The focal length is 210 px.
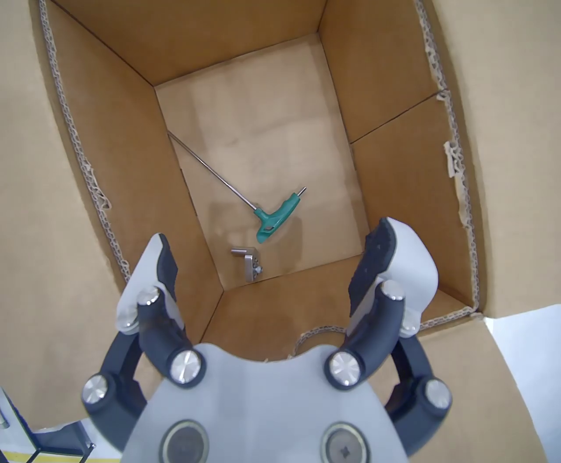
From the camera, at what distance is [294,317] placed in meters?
0.200

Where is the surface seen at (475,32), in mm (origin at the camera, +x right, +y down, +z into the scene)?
(115, -108, 103)

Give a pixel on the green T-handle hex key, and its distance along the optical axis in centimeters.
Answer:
(276, 216), 26.7 centimeters

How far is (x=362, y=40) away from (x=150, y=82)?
0.242 meters

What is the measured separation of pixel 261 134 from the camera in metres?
0.265

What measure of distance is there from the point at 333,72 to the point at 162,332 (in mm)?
302

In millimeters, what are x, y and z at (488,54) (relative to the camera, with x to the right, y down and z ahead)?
(122, -96, 103)

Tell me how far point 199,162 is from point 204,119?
54mm

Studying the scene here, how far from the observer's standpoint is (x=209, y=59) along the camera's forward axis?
0.795ft

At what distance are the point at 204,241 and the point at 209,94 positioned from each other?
0.187m

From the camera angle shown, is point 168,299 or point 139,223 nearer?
point 168,299

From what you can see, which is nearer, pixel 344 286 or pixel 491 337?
pixel 491 337

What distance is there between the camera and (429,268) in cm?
8.1

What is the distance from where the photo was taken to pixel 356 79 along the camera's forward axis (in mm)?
205

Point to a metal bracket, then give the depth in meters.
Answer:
[250,263], 0.265 meters

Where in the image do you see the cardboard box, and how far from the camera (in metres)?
[395,109], 0.165 metres

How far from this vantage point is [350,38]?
19.1cm

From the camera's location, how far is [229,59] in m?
0.252

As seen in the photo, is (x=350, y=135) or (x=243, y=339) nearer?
(x=243, y=339)

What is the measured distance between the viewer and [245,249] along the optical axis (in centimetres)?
27.7
